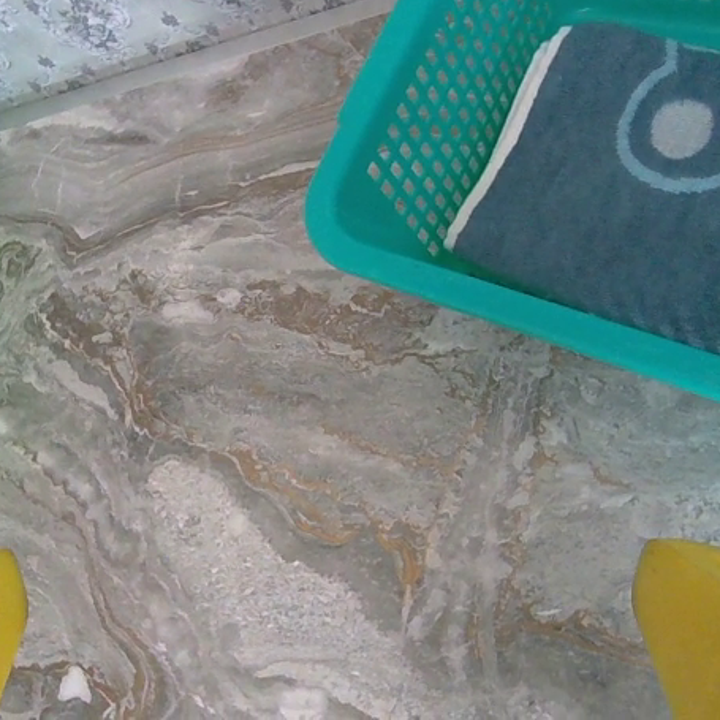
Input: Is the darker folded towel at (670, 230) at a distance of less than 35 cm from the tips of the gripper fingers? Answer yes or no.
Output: Yes.
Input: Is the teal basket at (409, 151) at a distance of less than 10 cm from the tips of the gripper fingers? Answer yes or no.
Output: No.
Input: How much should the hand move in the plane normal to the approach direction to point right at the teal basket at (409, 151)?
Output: 4.0 cm right; 2.9 cm up.
